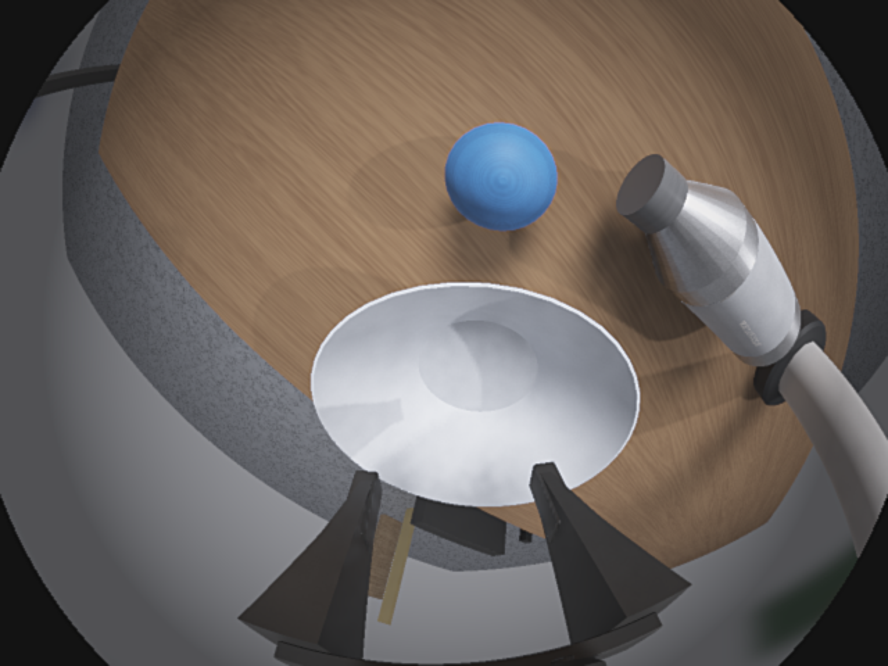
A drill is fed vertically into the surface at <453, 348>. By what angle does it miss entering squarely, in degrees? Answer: 0
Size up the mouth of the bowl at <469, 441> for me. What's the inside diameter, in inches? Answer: 6.3
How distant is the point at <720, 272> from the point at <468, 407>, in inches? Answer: 6.6
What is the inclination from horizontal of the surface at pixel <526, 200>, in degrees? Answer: 30
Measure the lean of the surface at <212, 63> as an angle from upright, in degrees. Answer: 90
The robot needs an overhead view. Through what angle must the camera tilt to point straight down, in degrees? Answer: 35
